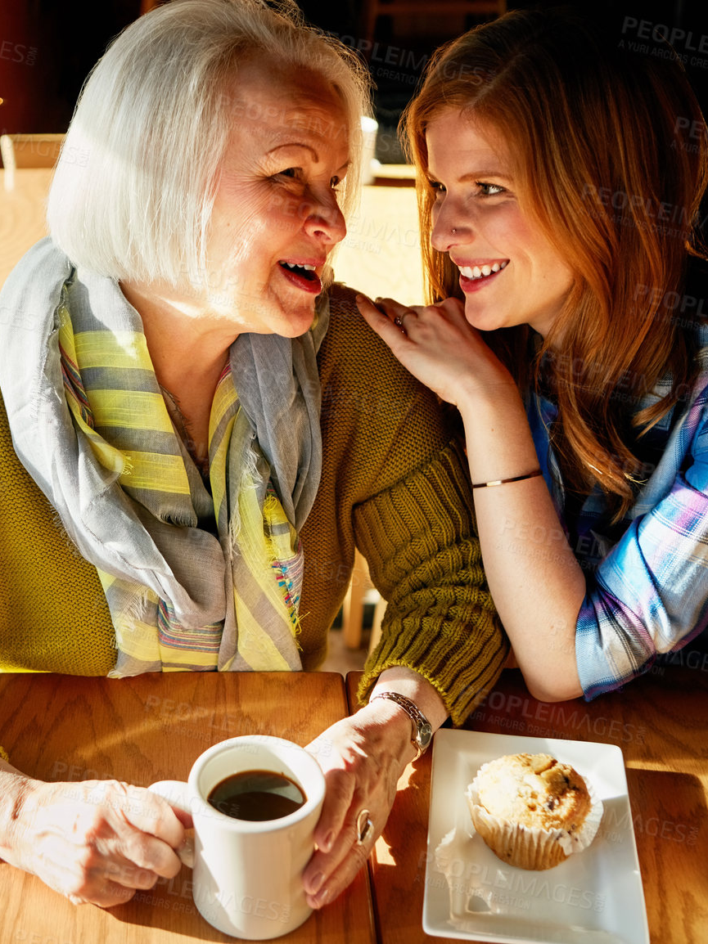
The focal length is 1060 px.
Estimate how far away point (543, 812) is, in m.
1.048
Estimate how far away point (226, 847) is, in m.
0.947
